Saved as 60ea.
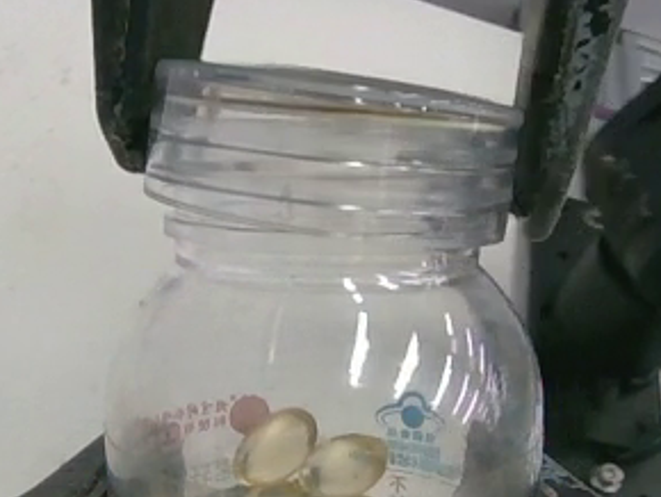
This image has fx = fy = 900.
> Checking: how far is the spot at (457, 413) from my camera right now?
0.089 m
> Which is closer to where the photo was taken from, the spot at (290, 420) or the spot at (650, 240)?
the spot at (290, 420)
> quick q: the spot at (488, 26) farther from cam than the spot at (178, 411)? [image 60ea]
yes
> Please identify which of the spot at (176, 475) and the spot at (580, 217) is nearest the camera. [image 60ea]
the spot at (176, 475)
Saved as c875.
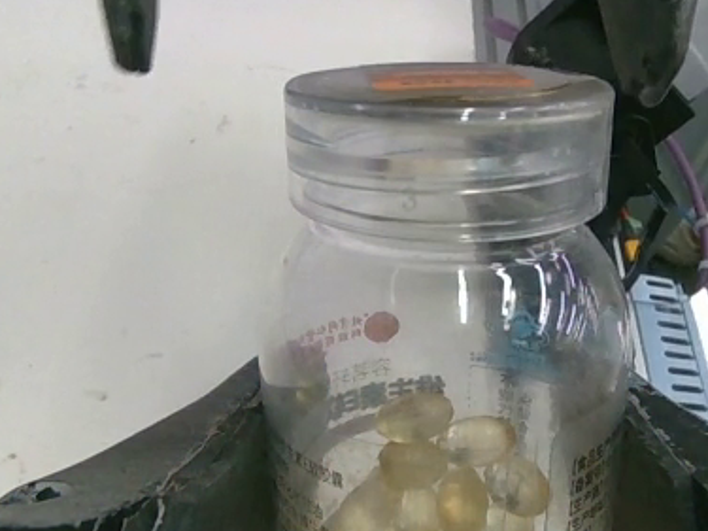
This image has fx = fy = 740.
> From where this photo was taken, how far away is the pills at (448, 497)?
0.082 m
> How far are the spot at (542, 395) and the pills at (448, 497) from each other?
0.015 m
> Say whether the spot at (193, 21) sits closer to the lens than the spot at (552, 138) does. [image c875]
no
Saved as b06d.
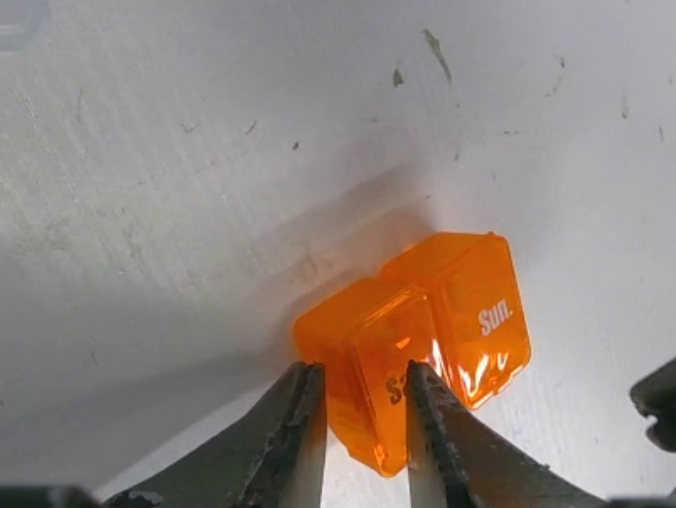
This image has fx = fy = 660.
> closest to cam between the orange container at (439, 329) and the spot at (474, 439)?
the spot at (474, 439)
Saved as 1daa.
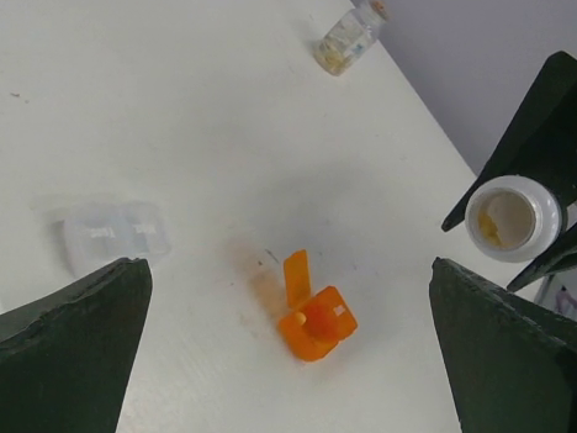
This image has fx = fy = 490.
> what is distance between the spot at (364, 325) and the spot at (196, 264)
0.166 m
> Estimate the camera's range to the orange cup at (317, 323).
0.348 m
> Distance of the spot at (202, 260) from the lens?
0.351 m
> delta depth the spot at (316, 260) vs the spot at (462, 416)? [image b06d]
0.053 m
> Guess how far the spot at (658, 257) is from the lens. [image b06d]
0.266 m
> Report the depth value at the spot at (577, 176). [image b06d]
0.223 m
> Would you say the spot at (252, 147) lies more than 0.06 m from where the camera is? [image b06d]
yes
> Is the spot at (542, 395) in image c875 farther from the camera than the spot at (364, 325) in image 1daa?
no
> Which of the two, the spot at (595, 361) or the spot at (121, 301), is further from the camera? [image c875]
the spot at (121, 301)
